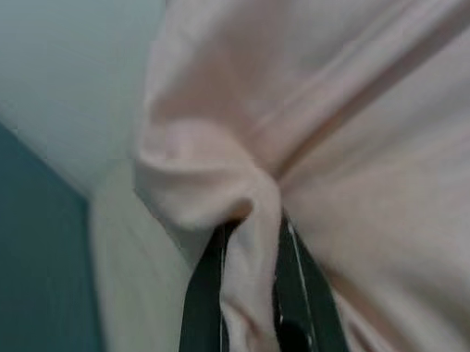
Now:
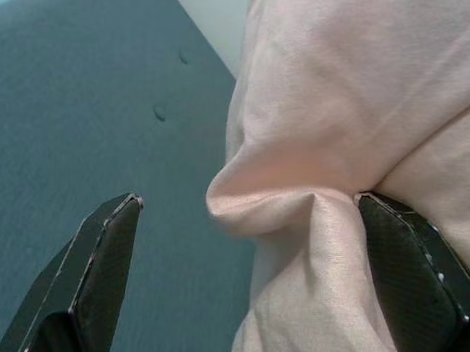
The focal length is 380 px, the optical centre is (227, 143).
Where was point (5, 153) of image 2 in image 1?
out of view
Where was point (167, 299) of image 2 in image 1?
out of view
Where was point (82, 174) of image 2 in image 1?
out of view
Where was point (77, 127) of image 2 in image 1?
out of view
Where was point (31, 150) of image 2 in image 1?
out of view
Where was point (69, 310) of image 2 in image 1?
on the gripper
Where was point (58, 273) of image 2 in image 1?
on the gripper
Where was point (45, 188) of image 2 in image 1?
out of view
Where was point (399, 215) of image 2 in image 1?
on the gripper
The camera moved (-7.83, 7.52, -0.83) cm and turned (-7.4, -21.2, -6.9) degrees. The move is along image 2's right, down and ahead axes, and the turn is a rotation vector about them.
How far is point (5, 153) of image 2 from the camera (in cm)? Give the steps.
Match in image 1: out of view, so can't triangulate
Depth by eye ≈ 25.1 cm
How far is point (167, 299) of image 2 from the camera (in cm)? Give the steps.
Match in image 1: out of view, so can't triangulate
Depth by eye ≈ 30.9 cm
